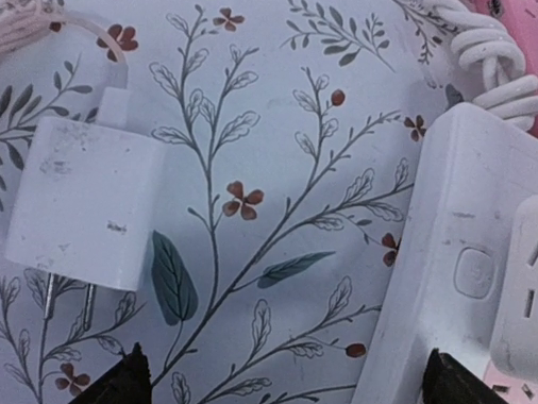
> In photo terms, if a rope tied to the small white charger block at (x=87, y=194) is pulled rightwards, does the small white charger block at (x=87, y=194) move toward the centre or away from the centre?
toward the centre
> Is more or less of the small white charger block at (x=87, y=194) found on the photo's left half than on its right half?
more
> Suppose the white power strip at (x=482, y=166) gets flicked horizontally so it leaves the picture as soon as possible. Does it go right or left?
right
